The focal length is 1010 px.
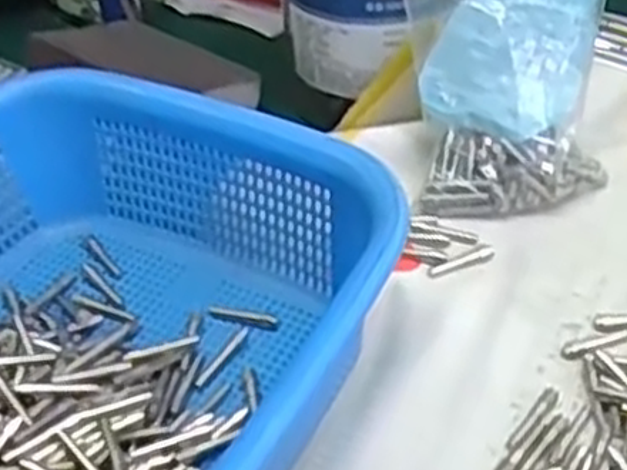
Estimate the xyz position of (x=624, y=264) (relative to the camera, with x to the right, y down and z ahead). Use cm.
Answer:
(12.9, 1.2, 41.5)

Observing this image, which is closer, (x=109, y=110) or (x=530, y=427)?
(x=530, y=427)

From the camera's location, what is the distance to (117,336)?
15.93 inches

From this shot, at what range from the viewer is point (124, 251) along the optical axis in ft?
1.459

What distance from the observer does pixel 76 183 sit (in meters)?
0.448

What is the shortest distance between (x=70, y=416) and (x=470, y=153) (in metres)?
0.201

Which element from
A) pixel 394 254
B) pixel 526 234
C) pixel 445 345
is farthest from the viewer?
pixel 526 234

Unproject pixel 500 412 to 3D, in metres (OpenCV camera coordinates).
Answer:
(0.068, 0.064, 0.367)

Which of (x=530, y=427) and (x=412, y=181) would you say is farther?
(x=412, y=181)

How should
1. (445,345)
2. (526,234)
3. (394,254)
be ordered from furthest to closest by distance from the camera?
1. (526,234)
2. (445,345)
3. (394,254)

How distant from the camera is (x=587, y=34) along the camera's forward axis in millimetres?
429

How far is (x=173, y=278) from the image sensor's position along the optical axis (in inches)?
16.96

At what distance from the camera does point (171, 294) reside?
425 millimetres

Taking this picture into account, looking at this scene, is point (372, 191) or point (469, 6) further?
point (469, 6)

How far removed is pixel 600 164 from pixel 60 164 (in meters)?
0.241

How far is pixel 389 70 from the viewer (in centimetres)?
46.4

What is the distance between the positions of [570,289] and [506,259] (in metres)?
0.031

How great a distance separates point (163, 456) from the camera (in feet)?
1.166

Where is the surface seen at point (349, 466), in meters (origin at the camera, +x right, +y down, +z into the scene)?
(0.013, 0.080, 0.358)

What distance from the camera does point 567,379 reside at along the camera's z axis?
0.375 metres

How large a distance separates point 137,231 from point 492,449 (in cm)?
18.6

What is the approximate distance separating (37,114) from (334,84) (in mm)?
138

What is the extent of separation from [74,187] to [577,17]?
0.756 feet
